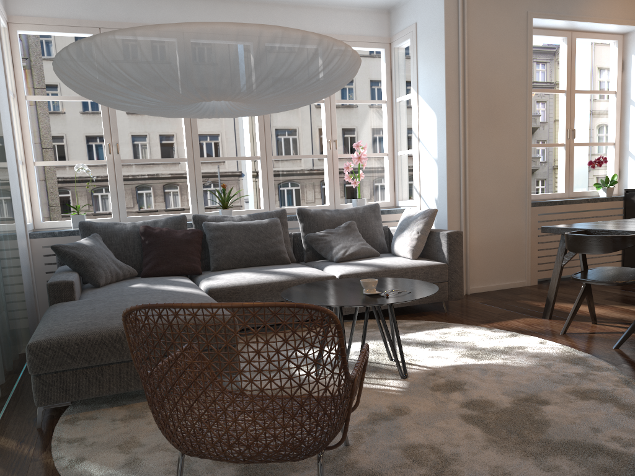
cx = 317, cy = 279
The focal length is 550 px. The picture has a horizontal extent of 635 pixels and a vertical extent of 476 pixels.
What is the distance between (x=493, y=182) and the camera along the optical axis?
201 inches

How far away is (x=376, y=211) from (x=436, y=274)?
1.04m

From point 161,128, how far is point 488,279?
2223 inches

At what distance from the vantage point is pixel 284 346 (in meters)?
3.62

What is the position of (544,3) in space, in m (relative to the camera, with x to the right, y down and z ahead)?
(2.09, -2.54, 5.05)

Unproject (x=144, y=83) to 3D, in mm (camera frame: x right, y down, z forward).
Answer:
(-717, -813, 2276)

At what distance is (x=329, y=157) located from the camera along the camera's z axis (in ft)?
18.0

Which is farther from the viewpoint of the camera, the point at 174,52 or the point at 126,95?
the point at 126,95

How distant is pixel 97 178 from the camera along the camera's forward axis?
56838mm

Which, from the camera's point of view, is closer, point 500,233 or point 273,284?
point 273,284

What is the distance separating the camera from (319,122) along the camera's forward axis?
2114 inches

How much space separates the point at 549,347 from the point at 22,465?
9.24ft

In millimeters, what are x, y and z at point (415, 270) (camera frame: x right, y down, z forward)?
(756, -67, 4245)

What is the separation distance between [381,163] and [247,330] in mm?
51180

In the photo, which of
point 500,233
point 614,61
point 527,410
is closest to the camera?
point 527,410

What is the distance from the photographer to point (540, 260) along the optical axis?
5.40m

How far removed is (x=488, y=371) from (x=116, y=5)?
4.21m

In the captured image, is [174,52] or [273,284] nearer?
[174,52]

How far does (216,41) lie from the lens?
2.07 m

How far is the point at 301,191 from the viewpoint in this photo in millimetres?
54588

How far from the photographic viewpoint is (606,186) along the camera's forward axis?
571 cm

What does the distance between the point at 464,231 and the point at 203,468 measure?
364 cm

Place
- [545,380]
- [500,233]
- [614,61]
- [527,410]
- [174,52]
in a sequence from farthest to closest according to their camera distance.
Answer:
[614,61]
[500,233]
[545,380]
[527,410]
[174,52]
